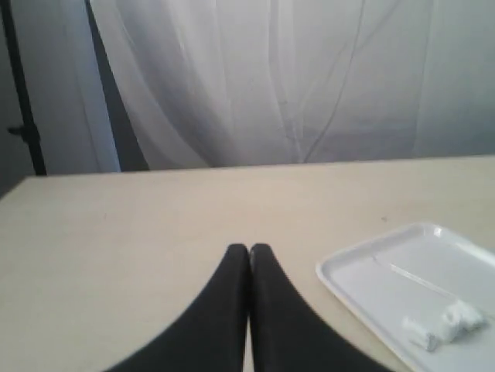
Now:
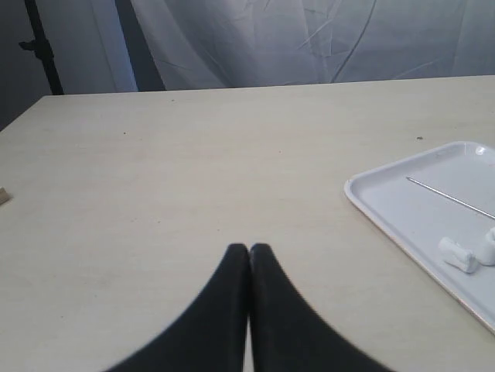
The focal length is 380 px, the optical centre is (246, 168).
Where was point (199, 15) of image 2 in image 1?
[182, 103]
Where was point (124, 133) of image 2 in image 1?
[106, 215]
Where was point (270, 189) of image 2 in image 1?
hidden
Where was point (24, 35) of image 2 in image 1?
[13, 119]
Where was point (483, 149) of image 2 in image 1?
[440, 230]
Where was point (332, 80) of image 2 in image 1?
[305, 159]
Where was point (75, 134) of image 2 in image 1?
[57, 217]
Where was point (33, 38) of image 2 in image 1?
[22, 123]
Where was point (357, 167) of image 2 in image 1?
[328, 247]
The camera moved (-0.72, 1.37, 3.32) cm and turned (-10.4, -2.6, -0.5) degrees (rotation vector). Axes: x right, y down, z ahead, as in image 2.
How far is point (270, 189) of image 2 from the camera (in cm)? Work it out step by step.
In image 1: hidden, so can't triangulate
Depth: about 42.2 cm
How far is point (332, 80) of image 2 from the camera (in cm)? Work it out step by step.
In image 1: (305, 159)
Lens distortion: small
Without the rotation = (305, 159) rotated by (10.4, 2.6, 0.5) degrees = (325, 89)
Parallax in y = 89 - 80 = 9 px, too small to triangulate
Depth: about 79.0 cm
